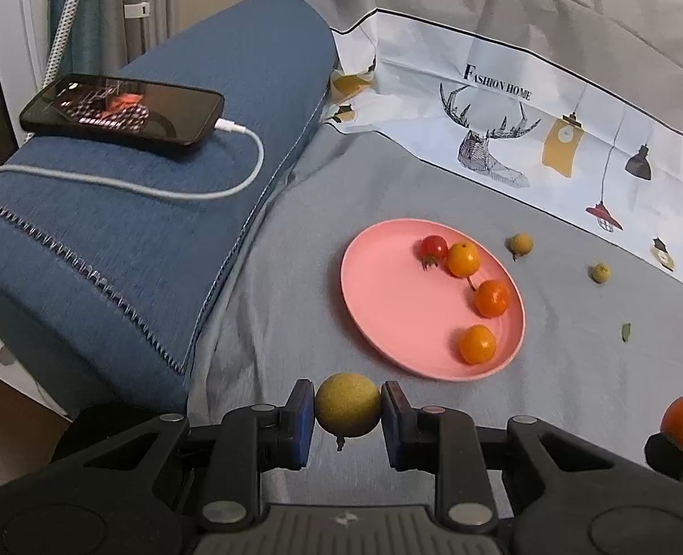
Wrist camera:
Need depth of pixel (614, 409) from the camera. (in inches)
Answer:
14.9 inches
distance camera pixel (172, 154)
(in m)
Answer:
0.270 meters
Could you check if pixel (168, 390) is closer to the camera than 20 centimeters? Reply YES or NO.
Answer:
NO
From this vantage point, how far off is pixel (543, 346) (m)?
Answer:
0.420 meters
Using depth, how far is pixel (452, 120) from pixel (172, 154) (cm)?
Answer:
53.4 centimeters
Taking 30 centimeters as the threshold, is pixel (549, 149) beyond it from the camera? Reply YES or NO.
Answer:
YES
